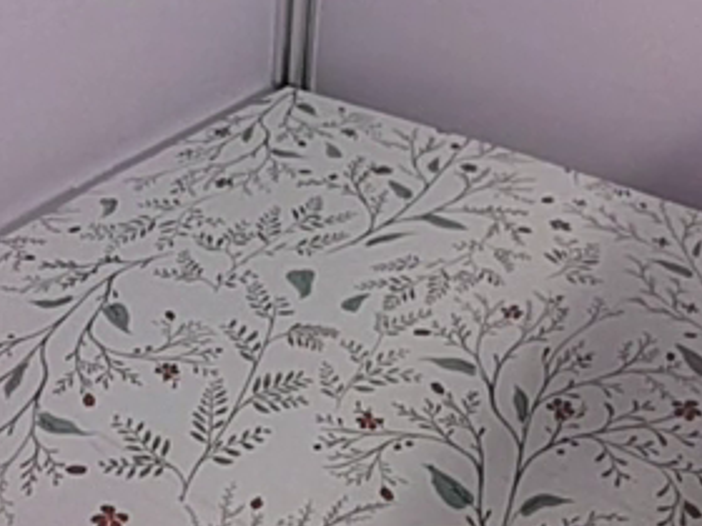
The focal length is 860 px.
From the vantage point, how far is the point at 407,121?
0.774 m

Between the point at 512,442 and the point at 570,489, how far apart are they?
4.2 cm

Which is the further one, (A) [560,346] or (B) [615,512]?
(A) [560,346]

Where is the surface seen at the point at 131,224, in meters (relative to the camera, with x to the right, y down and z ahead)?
(-0.155, -0.027, 0.589)

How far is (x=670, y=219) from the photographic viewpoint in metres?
0.649

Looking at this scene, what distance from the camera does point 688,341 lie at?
509mm

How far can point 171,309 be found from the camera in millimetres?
510

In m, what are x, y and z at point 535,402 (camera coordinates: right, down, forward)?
(0.100, 0.077, 0.456)

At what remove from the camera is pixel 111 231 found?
22.81 inches

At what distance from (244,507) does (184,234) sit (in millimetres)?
248

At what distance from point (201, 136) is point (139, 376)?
313mm

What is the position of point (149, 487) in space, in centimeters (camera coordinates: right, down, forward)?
(-9.7, 10.5, 38.9)

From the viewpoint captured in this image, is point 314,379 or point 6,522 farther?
point 314,379

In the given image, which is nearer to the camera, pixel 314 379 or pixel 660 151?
pixel 314 379

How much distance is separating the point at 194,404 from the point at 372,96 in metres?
0.484

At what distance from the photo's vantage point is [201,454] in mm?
409

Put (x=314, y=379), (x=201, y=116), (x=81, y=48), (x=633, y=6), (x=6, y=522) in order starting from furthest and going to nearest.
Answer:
(x=201, y=116) > (x=633, y=6) > (x=81, y=48) > (x=314, y=379) > (x=6, y=522)

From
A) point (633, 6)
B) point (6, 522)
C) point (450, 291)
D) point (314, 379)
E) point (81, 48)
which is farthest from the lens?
point (633, 6)

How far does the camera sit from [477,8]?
746mm

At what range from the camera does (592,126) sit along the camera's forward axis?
2.412ft

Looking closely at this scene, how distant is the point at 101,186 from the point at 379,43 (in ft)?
1.063

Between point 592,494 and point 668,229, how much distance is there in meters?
0.304

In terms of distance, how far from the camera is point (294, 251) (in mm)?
572
